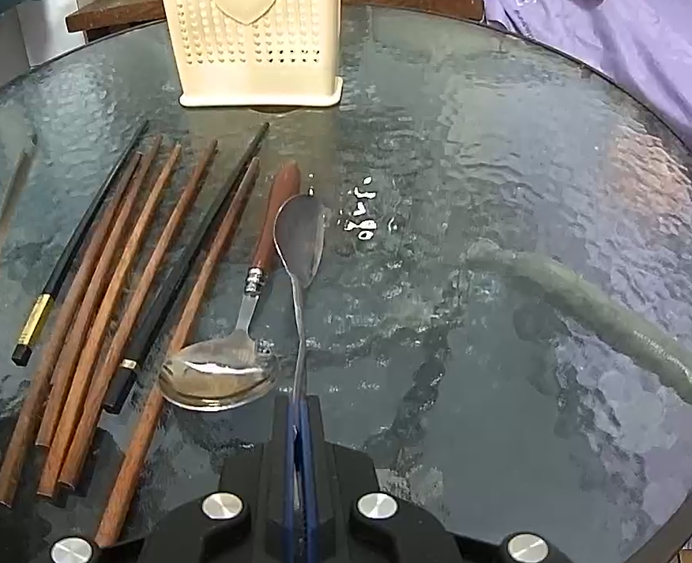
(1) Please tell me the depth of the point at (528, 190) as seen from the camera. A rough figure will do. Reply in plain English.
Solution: From the lens, the point at (528, 190) is about 12 inches away.
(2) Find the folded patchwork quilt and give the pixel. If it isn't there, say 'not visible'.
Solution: not visible
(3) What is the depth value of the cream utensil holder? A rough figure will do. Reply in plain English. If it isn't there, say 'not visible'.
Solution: The distance from the camera to the cream utensil holder comes out to 12 inches.
